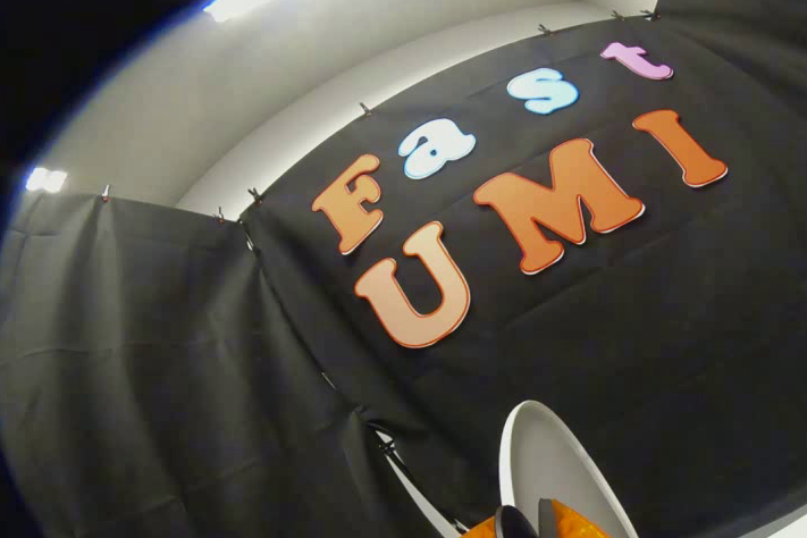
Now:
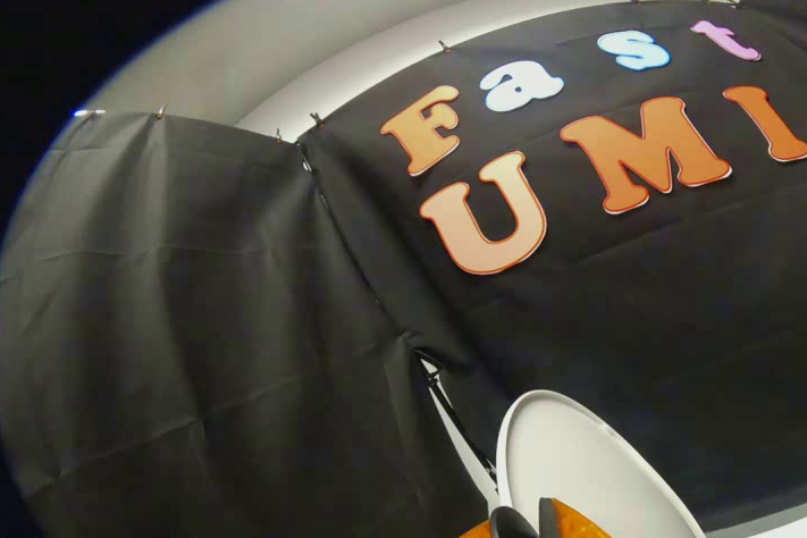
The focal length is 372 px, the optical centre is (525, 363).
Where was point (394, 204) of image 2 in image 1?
[332, 283]
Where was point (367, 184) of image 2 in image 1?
[305, 263]
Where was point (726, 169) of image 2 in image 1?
[639, 207]
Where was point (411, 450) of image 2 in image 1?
[376, 516]
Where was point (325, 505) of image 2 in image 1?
out of view
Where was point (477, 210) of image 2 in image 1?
[405, 285]
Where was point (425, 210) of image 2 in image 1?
[359, 289]
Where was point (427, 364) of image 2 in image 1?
[382, 435]
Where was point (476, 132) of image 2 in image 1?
[397, 203]
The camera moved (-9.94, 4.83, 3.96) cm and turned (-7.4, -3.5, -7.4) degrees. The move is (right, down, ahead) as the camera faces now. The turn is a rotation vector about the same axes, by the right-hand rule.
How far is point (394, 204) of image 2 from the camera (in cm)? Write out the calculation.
In image 1: (332, 283)
Lens distortion: too large to triangulate
Estimated depth ~ 94.8 cm
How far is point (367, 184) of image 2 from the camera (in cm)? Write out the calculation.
In image 1: (305, 263)
Lens distortion: too large to triangulate
Estimated depth ~ 95.3 cm
